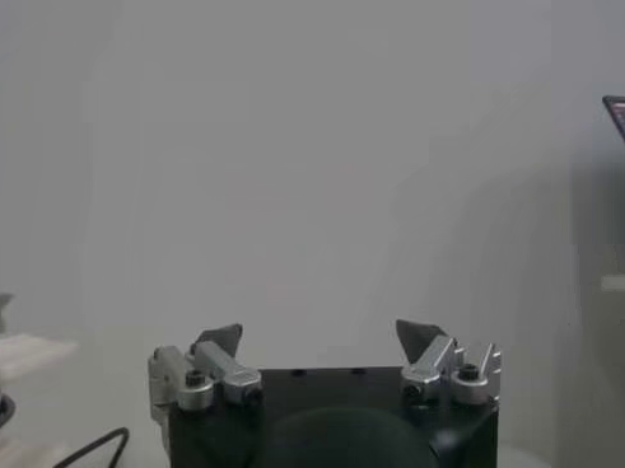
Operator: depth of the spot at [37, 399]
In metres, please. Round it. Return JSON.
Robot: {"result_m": 0.48}
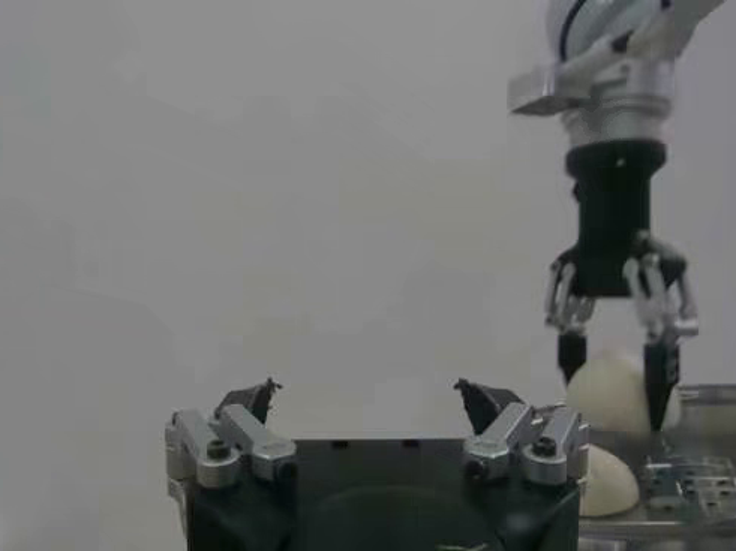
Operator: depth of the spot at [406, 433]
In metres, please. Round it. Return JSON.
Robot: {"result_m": 0.68}
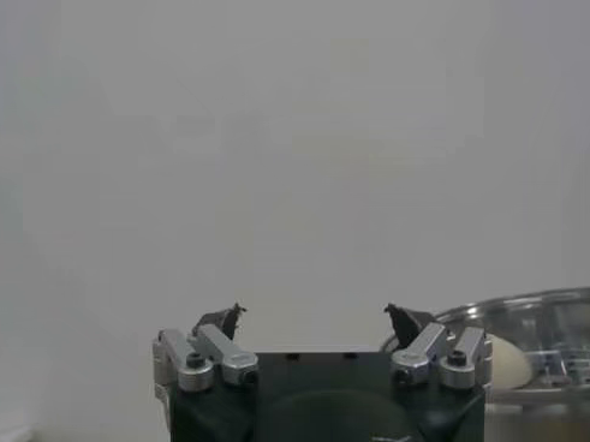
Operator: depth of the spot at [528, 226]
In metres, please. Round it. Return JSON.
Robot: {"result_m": 0.67}
